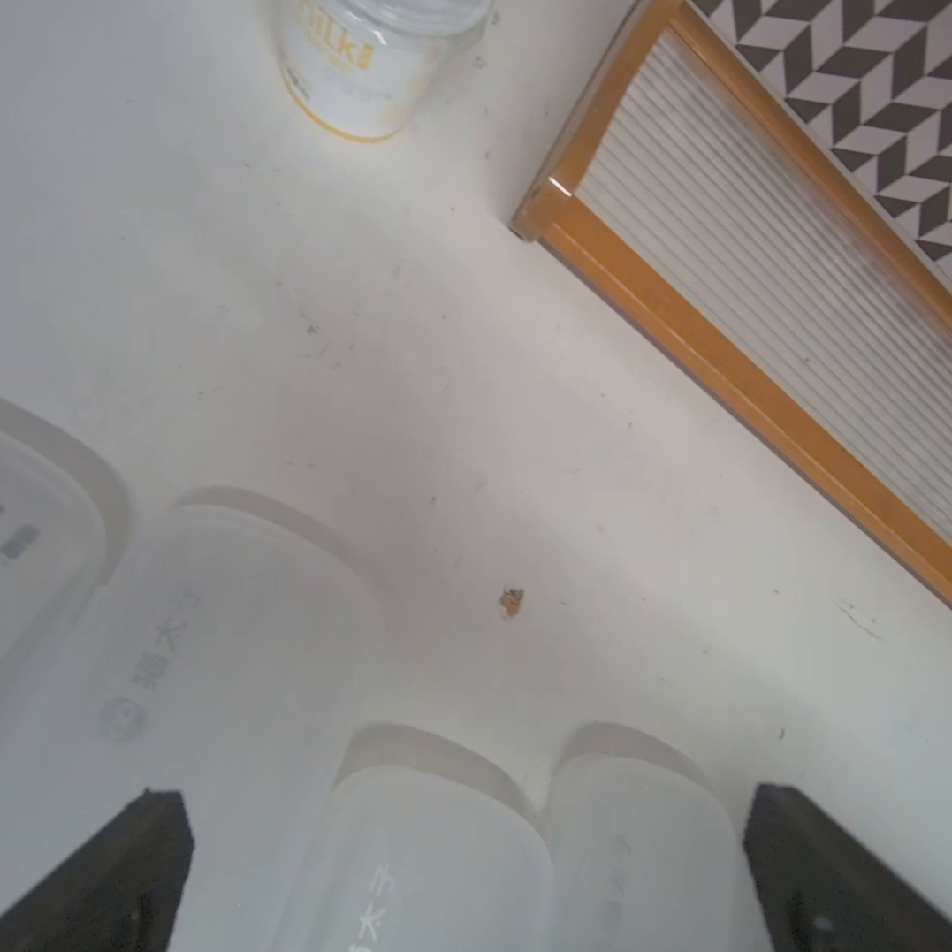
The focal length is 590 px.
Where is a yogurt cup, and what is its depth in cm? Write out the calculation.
Location: (365, 57)
Edges: (279, 21), (487, 21)
Size in the image = 487 − 279 = 208 px
True size ≈ 7.0 cm
Distance = focal length × true size ÷ size in the image = 590 × 7.0 ÷ 208 = 19.9 cm
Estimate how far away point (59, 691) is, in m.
0.15
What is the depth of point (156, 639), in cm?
16.7
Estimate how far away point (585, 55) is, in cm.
31.0
